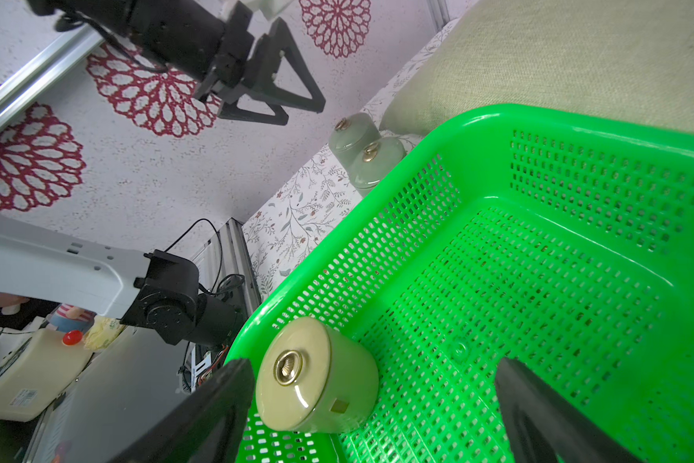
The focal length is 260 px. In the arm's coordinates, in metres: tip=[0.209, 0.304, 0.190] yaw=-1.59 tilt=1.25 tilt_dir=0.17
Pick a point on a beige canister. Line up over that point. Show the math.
Beige canister: pixel (318, 380)
Where the gripper would land: (484, 435)
Gap right in the picture ≈ -0.095 m
Gap up in the picture ≈ 0.027 m
Picture right, in the arm's axes = (cos(yaw), sin(yaw)) = (cos(-1.59), sin(-1.59)) = (-0.019, -1.000)
Picture up, in the arm's axes = (-sin(yaw), cos(yaw)) = (1.000, -0.019)
Move = gap right * picture right + gap up * picture up = -0.095 * (-0.019, -1.000) + 0.027 * (1.000, -0.019) = (0.029, 0.094) m
Target = tip + move = (0.209, 0.304) + (0.029, 0.094) = (0.238, 0.398) m
Distance to move = sqrt(0.029^2 + 0.094^2) = 0.098 m
Lined up already (within 0.02 m)? 0.098 >= 0.02, so no
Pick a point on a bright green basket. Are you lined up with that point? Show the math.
Bright green basket: pixel (551, 239)
Where the gripper would land: (484, 435)
Gap right in the picture ≈ 0.104 m
Gap up in the picture ≈ 0.143 m
Picture right, in the arm's axes = (cos(yaw), sin(yaw)) = (cos(-1.59), sin(-1.59)) = (-0.019, -1.000)
Picture up, in the arm's axes = (-sin(yaw), cos(yaw)) = (1.000, -0.019)
Move = gap right * picture right + gap up * picture up = 0.104 * (-0.019, -1.000) + 0.143 * (1.000, -0.019) = (0.141, -0.107) m
Target = tip + move = (0.209, 0.304) + (0.141, -0.107) = (0.350, 0.197) m
Distance to move = sqrt(0.141^2 + (-0.107)^2) = 0.177 m
Lined up (within 0.02 m)? 0.177 >= 0.02, so no
